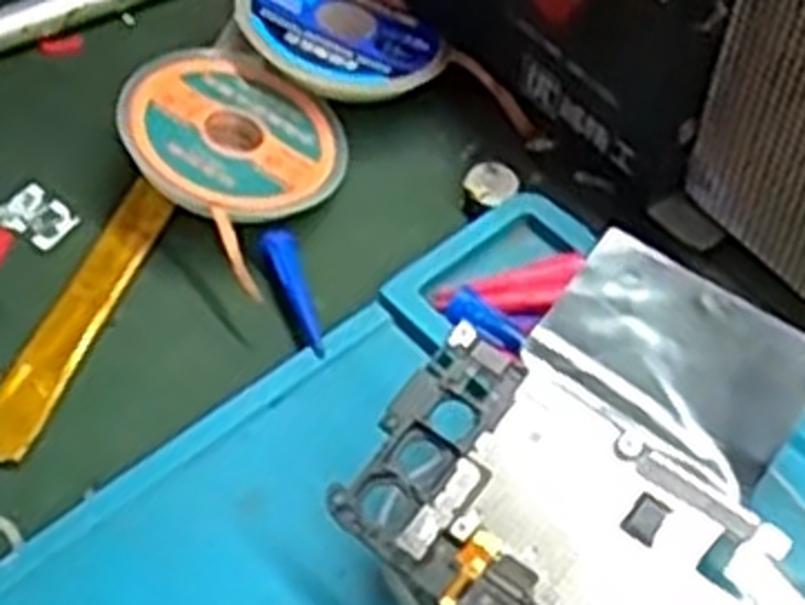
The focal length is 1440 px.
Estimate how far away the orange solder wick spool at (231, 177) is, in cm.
28.7
